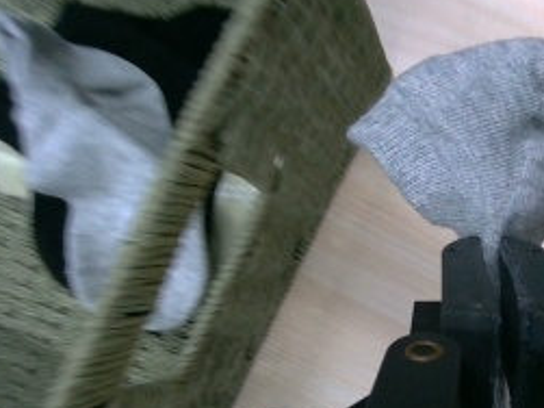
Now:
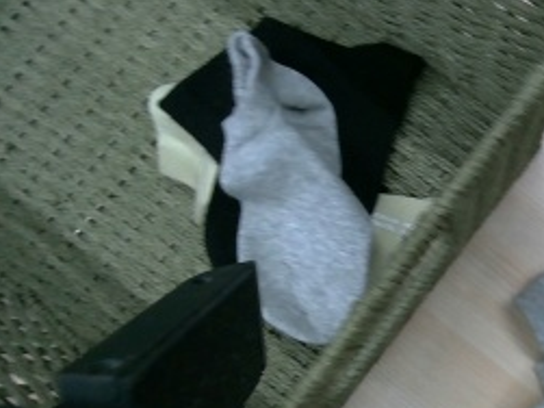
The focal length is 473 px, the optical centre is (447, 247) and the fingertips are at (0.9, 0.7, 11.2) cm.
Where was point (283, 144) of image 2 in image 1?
[80, 127]
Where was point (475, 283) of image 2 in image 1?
[350, 237]
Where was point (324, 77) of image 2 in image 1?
[143, 55]
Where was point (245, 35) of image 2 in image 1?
[6, 15]
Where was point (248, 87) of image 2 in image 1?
[21, 71]
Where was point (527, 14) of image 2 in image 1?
out of view
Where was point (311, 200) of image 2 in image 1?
[134, 182]
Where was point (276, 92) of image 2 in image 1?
[74, 75]
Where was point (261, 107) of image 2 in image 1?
[43, 90]
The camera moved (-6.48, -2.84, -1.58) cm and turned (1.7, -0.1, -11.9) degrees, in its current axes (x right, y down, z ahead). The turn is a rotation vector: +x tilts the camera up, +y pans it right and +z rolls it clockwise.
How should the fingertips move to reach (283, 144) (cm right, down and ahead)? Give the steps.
Match in image 1: (80, 127)
Lens distortion: small
With the camera's turn undone = (80, 127) rotated by (-1.7, 0.1, 11.9) degrees = (116, 70)
Disparity in x = 116 - 283 = -167 px
Pixels from centre = 116 - 447 = -331 px
Depth = (focal length * move right - pixels from centre * move ahead) / disparity = (473 * (-6.48) - (-331) * (-1.58)) / (-167) = (-3065.04 - 522.98) / (-167) = -3588.02 / (-167) = 21.5 cm
Right of the camera = (x - centre x) * depth / focal length = (283 - 447) * 21.5 / 473 = -7.5 cm
Down from the camera = (y - centre y) * depth / focal length = (144 - 247) * 21.5 / 473 = -4.7 cm
Offset = (right, down, depth) - fingertips = (-7.5, -4.7, 21.5) - (0.9, 0.7, 11.2) = (-8.4, -5.4, 10.3) cm
Would closing now pinch that exact spot? no
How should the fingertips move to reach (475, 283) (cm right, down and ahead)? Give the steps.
Match in image 1: (350, 237)
Lens distortion: small
With the camera's turn undone = (350, 237) rotated by (-1.7, 0.1, 11.9) degrees = (354, 231)
Disparity in x = 354 - 475 = -121 px
Pixels from centre = 354 - 447 = -93 px
Depth = (focal length * move right - pixels from centre * move ahead) / disparity = (473 * (-6.48) - (-93) * (-1.58)) / (-121) = (-3065.04 - 146.94) / (-121) = -3211.98 / (-121) = 26.5 cm
Right of the camera = (x - centre x) * depth / focal length = (475 - 447) * 26.5 / 473 = 1.6 cm
Down from the camera = (y - centre y) * depth / focal length = (283 - 247) * 26.5 / 473 = 2.0 cm
Offset = (right, down, depth) - fingertips = (1.6, 2.0, 26.5) - (0.9, 0.7, 11.2) = (0.7, 1.3, 15.3) cm
Would closing now pinch that exact spot? no
